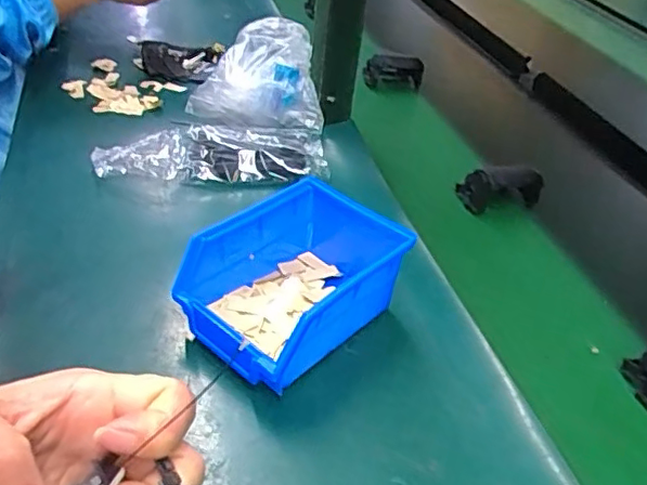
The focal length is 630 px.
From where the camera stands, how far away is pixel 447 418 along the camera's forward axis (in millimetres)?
414

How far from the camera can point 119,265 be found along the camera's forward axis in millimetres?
516

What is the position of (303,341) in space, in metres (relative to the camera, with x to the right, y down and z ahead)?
(-0.012, 0.063, 0.399)

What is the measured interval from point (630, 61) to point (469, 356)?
0.820m

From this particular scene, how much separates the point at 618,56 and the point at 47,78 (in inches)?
35.34

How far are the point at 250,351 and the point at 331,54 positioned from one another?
39.9cm

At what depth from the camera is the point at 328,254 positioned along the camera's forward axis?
51.3 centimetres

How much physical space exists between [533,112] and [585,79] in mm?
197

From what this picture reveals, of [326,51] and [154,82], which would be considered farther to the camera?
[154,82]

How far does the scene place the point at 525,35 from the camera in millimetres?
1111

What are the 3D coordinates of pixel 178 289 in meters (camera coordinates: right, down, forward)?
(-0.101, 0.033, 0.438)

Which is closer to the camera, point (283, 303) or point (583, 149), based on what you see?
point (283, 303)

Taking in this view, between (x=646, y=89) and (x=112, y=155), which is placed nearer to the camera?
(x=112, y=155)

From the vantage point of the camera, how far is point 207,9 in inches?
39.77

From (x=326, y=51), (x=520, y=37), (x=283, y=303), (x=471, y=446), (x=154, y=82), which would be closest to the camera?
(x=471, y=446)

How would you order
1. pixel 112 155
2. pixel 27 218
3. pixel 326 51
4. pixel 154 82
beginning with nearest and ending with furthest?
pixel 27 218 → pixel 112 155 → pixel 326 51 → pixel 154 82

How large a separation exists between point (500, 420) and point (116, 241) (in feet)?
1.129

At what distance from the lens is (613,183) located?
2.289 ft

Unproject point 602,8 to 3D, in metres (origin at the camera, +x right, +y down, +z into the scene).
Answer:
(0.527, -0.444, 1.187)

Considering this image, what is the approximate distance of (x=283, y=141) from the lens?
2.144 feet

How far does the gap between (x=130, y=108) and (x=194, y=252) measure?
35.2 centimetres

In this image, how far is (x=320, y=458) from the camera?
38.5 centimetres

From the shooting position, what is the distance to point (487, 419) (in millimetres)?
410
